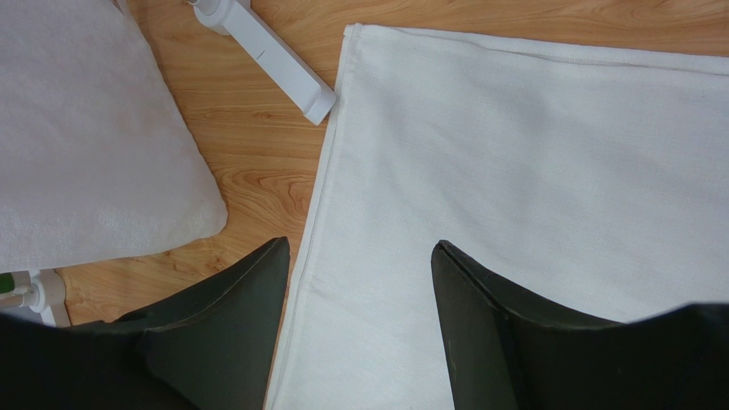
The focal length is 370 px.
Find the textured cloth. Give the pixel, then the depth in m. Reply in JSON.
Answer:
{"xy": [85, 145], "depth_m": 0.317}

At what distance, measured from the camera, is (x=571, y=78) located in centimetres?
25.1

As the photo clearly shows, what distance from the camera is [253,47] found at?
35.5 centimetres

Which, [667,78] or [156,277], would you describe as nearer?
[667,78]

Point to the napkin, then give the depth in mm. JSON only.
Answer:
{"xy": [530, 170], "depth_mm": 266}

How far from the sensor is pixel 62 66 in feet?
1.098

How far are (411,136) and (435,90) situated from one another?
0.041 meters

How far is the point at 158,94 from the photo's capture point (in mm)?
421

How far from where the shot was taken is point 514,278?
0.275m

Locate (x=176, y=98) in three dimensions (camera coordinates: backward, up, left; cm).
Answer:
(-43.9, 12.7, 22.0)

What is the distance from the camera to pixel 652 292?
23.6 cm

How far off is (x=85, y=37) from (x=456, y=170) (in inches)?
15.44

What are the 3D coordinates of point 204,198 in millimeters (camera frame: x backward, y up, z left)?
(-379, 6, 161)

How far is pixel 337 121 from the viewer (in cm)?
33.5

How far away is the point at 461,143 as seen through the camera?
28.7cm

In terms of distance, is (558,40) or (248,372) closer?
(248,372)

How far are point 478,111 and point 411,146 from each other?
0.194ft

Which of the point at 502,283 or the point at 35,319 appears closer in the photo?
the point at 502,283

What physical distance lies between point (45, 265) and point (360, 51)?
0.946ft
